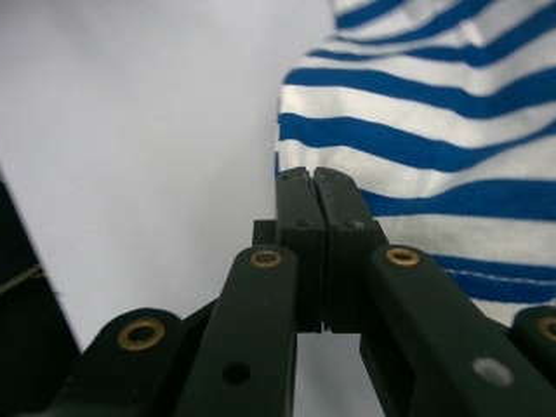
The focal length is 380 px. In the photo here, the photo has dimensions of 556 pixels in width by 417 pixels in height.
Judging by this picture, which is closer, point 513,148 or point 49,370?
point 513,148

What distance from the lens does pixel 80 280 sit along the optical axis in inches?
6.68

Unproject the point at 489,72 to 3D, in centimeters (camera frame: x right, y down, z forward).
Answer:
(7.6, -4.9, 13.4)

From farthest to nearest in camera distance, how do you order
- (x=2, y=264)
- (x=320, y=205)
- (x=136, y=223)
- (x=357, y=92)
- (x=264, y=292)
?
(x=2, y=264) → (x=136, y=223) → (x=357, y=92) → (x=320, y=205) → (x=264, y=292)

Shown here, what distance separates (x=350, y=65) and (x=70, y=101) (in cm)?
14.7

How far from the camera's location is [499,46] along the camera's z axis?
14.1 cm

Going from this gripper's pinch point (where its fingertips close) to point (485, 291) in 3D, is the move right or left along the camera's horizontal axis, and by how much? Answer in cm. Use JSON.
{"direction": "right", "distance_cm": 4.8}

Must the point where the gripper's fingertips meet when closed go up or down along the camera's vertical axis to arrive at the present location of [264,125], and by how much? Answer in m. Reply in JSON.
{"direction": "up", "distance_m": 0.042}

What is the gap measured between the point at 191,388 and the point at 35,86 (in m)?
0.226

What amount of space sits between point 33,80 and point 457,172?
225mm

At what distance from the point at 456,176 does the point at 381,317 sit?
6.8cm

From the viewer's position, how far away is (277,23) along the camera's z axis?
174 millimetres

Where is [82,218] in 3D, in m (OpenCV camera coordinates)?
(-0.092, 0.004, 0.179)

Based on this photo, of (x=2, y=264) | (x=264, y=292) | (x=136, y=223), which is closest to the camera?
(x=264, y=292)

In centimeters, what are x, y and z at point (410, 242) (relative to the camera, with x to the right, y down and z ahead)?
(4.2, 1.1, 11.8)

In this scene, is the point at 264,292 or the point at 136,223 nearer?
the point at 264,292

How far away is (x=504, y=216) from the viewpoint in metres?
0.108

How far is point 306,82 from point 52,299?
15.7cm

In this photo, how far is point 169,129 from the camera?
17.7cm

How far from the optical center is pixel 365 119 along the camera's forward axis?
5.47 inches

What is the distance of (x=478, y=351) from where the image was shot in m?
0.052

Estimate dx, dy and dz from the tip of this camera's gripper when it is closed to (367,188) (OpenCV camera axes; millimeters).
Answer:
(21, -13, 20)

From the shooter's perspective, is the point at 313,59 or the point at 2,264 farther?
the point at 2,264

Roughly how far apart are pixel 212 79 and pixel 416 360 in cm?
15.5

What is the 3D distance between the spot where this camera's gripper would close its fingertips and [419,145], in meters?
0.051

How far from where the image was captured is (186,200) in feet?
0.539

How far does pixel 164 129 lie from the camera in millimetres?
178
